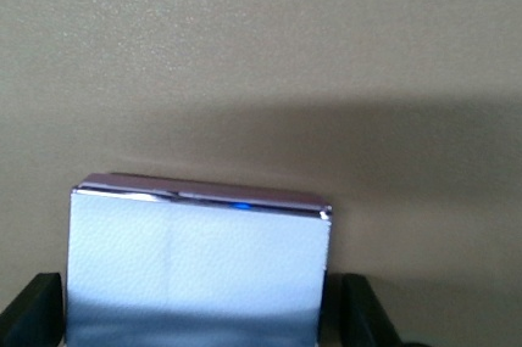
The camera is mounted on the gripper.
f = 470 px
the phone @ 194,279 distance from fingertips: 3.6 cm.
